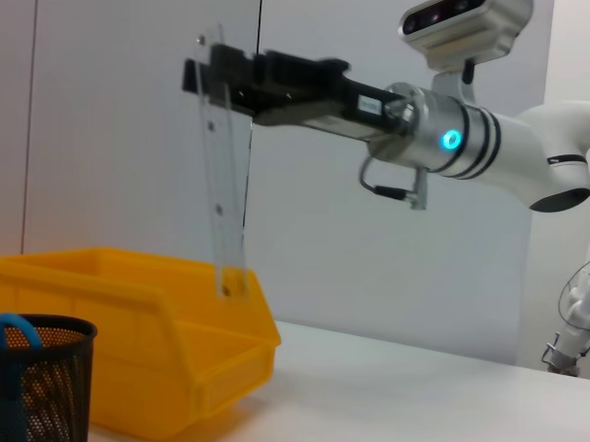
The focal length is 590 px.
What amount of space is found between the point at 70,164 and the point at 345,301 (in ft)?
1.415

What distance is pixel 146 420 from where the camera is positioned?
44.6 cm

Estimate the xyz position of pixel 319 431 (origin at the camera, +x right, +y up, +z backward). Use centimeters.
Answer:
(2.0, -17.7, -49.8)

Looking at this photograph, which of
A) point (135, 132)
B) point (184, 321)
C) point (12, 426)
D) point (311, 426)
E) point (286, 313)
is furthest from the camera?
point (286, 313)

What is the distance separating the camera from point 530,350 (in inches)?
88.73

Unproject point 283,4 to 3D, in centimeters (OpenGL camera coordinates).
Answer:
(-1.7, 31.5, -86.4)

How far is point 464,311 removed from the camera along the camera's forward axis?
2.598 feet

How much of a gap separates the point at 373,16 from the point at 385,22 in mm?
20

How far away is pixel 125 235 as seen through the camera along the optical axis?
2.154 ft

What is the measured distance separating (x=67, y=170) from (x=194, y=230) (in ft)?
0.777

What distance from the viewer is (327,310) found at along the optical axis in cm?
85.4

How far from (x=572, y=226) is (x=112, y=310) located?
2.105 meters

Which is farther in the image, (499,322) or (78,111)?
(499,322)

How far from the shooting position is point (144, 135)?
0.667 meters

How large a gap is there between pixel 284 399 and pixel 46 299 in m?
0.233

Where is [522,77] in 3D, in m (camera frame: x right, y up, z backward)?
(0.289, 0.183, -0.761)

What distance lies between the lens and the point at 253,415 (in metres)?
0.521

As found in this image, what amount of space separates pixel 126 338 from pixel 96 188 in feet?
0.715

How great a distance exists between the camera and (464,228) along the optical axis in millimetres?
788

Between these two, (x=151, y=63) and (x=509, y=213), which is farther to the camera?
(x=509, y=213)

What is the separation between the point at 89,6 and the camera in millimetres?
574

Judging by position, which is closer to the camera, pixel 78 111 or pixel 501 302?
pixel 78 111

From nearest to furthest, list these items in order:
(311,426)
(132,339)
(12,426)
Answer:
(12,426), (132,339), (311,426)
